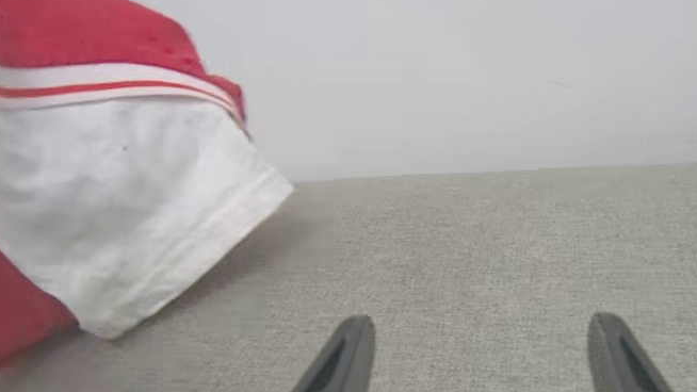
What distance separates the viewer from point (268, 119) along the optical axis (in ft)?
1.93

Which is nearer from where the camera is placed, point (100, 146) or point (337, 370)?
point (337, 370)

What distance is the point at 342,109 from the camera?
55.5 centimetres

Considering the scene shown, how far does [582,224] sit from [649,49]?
0.812ft

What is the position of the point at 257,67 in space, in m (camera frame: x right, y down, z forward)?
(-0.087, -0.126, 0.563)

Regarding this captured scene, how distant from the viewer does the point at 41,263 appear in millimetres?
250

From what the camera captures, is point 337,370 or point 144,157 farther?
point 144,157

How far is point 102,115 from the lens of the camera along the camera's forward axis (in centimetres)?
25.8

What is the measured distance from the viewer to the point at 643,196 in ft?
0.99

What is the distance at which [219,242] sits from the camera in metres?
0.28

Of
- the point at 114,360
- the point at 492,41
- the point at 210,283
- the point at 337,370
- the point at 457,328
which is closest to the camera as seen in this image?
the point at 337,370

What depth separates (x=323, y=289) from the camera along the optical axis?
283 millimetres

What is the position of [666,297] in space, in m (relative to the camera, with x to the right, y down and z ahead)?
(0.144, 0.046, 0.216)

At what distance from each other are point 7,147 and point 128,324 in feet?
0.31

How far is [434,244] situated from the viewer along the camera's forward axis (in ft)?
0.98

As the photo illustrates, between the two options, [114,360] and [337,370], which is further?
[114,360]

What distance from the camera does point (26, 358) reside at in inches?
11.51

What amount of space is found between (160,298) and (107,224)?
43 mm

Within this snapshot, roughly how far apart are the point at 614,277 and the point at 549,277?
1.25 inches

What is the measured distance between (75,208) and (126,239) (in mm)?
26

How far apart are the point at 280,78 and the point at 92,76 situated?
309 millimetres

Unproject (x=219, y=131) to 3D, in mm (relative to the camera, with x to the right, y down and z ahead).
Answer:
(-64, -32, 290)

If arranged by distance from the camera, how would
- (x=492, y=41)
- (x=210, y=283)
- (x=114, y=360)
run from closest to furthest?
(x=114, y=360)
(x=210, y=283)
(x=492, y=41)
